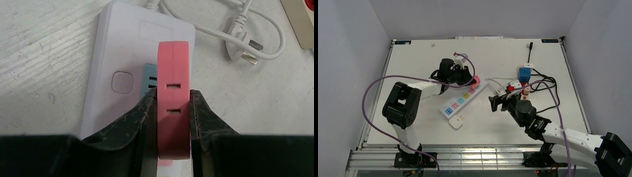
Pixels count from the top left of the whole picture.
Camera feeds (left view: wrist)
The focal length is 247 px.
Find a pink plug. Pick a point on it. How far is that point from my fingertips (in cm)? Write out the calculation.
Where the fingertips would meet: pixel (176, 95), depth ≈ 14.9 cm
Pink plug: pixel (174, 66), depth ≈ 12.7 cm
Forward = object depth − fingertip depth = 12.7 − 14.9 = -2.2 cm
Right of the fingertips ≈ 0.0 cm
Down from the fingertips ≈ -1.7 cm
Total distance = √(forward² + right² + down²) = √((-2.2)² + 0.0² + (-1.7)²) = 2.8 cm
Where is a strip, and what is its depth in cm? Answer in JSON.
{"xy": [121, 49], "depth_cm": 17.9}
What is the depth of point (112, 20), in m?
0.177
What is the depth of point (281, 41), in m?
0.272
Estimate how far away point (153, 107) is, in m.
0.111
